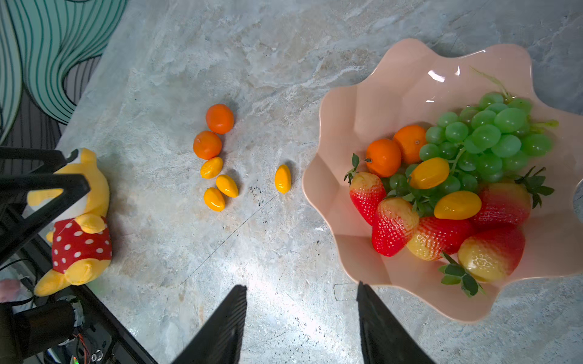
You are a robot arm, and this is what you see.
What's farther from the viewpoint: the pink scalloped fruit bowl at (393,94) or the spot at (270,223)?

The spot at (270,223).

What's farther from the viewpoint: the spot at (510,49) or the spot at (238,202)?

The spot at (238,202).

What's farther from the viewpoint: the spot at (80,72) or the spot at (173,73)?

The spot at (80,72).

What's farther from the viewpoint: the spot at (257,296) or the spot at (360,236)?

The spot at (257,296).

